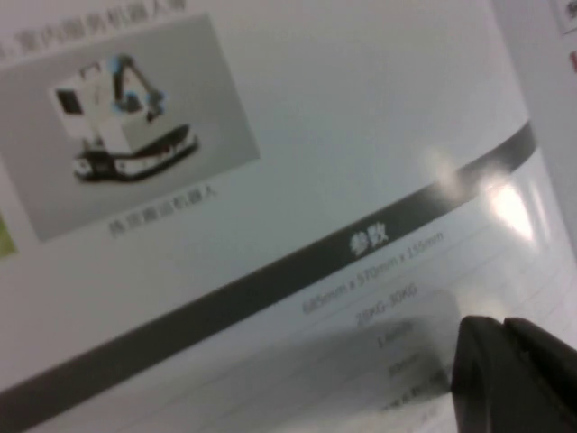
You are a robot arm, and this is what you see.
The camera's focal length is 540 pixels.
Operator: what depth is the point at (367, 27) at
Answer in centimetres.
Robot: 11.2 centimetres.
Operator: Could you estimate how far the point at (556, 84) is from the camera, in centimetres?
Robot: 15.1 centimetres.
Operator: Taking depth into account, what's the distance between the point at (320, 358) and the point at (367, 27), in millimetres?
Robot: 68 millimetres.
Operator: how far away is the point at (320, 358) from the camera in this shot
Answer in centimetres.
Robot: 10.6 centimetres.
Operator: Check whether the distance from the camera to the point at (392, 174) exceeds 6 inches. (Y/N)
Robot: N.
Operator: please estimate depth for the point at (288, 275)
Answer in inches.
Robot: 4.0 inches.
